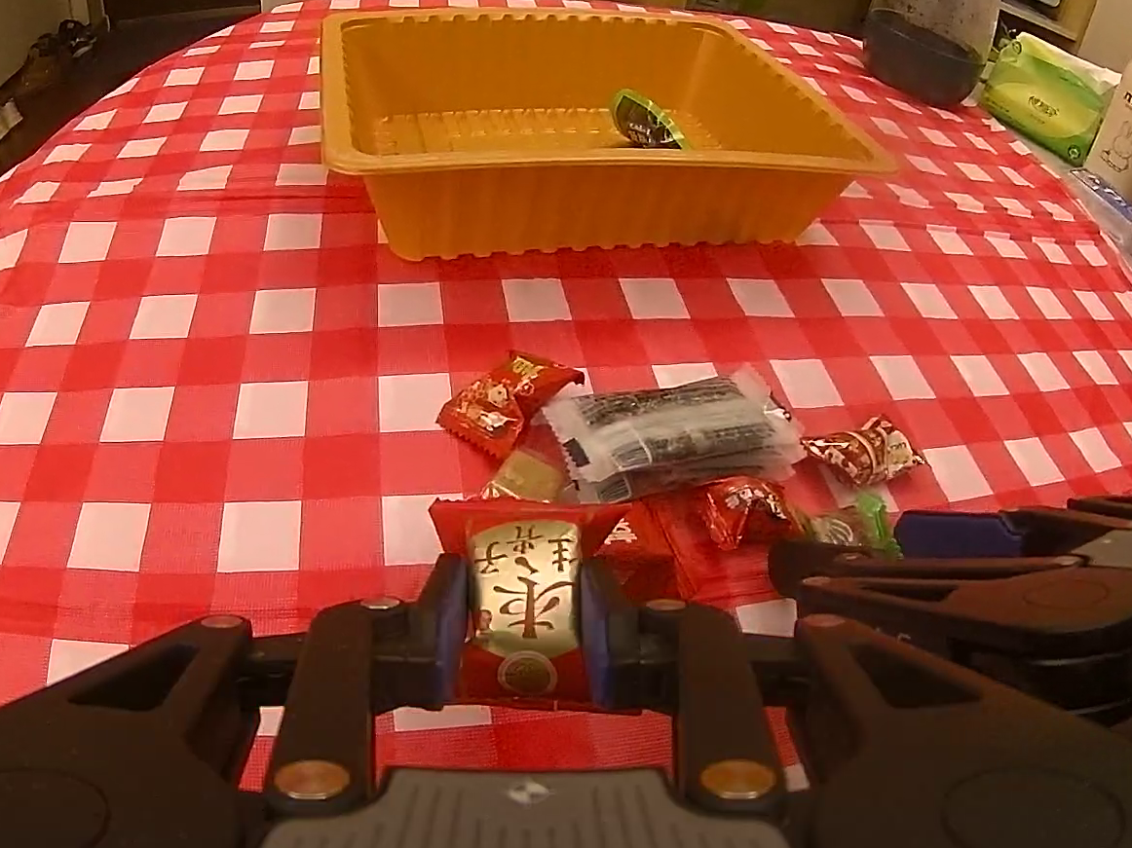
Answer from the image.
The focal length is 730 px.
Q1. Need the farther of the small candy packet at column 493, row 409 and the orange basket at column 476, row 128 from the camera.
1: the small candy packet 2: the orange basket
A1. 2

Q2. I'm curious how long the small candy packet at column 493, row 409 is.
1: 42 mm 2: 85 mm 3: 21 mm
A2. 1

Q3. How wide do my fingers need to spread to hold the small candy packet at column 493, row 409?
1: 44 mm 2: 24 mm
A3. 2

